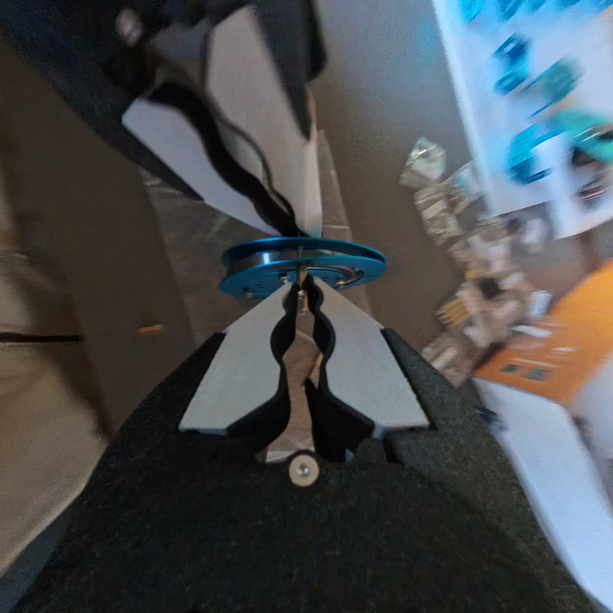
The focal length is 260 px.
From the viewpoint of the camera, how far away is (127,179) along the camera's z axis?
0.222m

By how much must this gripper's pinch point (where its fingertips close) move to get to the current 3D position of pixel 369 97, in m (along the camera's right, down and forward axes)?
(0.068, -0.207, 0.122)

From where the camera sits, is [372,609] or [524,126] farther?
[524,126]

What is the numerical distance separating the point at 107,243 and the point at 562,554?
0.628 meters

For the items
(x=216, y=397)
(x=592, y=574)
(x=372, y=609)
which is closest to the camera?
(x=372, y=609)

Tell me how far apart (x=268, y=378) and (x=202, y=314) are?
18.1 centimetres

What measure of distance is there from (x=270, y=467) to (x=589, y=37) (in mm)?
621

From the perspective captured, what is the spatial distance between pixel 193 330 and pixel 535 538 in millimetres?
238

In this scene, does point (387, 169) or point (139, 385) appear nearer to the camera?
point (139, 385)

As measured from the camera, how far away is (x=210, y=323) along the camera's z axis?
0.779 feet

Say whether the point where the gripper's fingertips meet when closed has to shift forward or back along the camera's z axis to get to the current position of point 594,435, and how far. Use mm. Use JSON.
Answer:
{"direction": "forward", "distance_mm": 130}

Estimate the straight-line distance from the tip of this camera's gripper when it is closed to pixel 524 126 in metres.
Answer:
0.377

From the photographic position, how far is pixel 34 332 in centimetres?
19.9

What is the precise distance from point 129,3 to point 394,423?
0.133 metres

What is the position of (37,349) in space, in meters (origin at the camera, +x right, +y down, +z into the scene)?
(-0.206, 0.033, 0.197)

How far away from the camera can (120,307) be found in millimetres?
221

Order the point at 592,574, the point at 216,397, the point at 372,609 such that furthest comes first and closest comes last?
the point at 592,574, the point at 216,397, the point at 372,609

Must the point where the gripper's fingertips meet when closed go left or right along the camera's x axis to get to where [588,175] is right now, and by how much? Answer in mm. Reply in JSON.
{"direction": "right", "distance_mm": 364}

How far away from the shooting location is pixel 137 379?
225mm

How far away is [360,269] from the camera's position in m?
0.170

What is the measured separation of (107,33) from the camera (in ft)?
0.250

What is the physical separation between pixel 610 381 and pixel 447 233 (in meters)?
0.228

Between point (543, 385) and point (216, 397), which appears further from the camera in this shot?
point (543, 385)

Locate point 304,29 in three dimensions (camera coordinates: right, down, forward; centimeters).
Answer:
(-0.1, -8.4, 7.8)

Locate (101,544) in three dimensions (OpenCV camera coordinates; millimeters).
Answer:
(-34, 39, 42)

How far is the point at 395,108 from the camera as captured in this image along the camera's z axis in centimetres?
28.1

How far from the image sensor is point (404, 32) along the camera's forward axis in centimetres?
28.4
